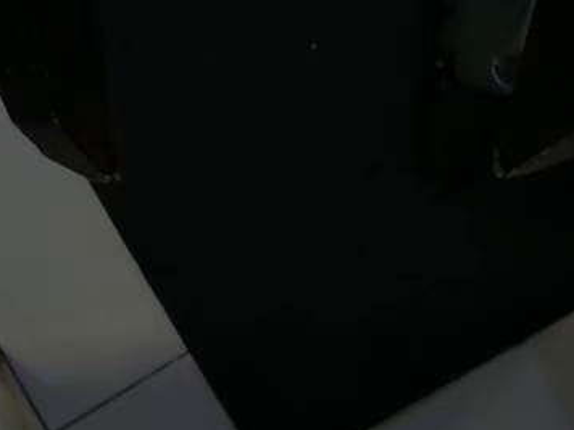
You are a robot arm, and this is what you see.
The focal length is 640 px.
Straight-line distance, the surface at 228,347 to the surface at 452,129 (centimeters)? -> That's roughly 30.1 cm.
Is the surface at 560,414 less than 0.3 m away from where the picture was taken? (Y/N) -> N
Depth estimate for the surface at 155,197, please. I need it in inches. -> Somewhere near 25.8 in.
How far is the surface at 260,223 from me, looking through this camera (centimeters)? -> About 64.2 cm.
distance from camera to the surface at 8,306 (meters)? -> The depth is 0.676 m.
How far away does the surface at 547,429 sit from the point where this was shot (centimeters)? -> 60.6 cm.
